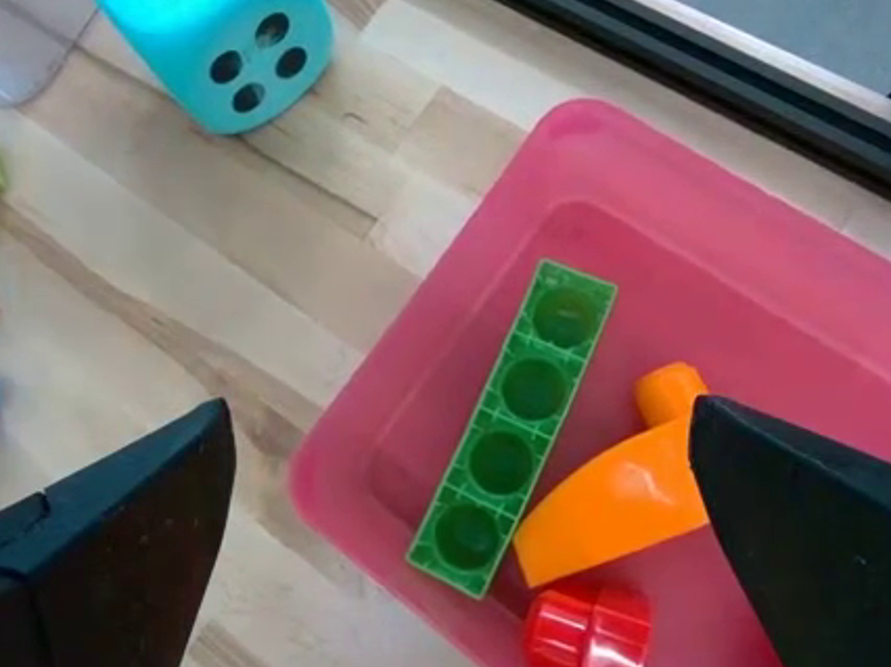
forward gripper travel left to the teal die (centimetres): 20.4
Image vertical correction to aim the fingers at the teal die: up
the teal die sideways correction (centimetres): left: 9.5
